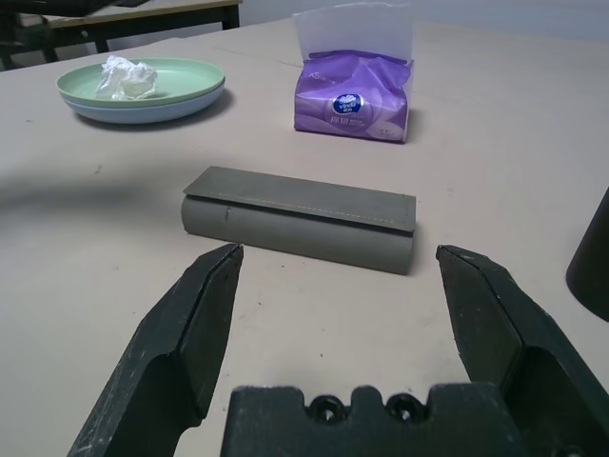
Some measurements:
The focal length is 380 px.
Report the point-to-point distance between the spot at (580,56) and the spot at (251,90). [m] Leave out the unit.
0.663
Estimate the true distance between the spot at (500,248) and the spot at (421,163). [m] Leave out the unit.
0.123
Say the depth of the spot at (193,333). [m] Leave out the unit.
0.082
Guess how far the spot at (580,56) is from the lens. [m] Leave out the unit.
0.727
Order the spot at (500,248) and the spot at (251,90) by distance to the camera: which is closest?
spot at (500,248)
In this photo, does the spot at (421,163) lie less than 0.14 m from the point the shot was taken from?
No
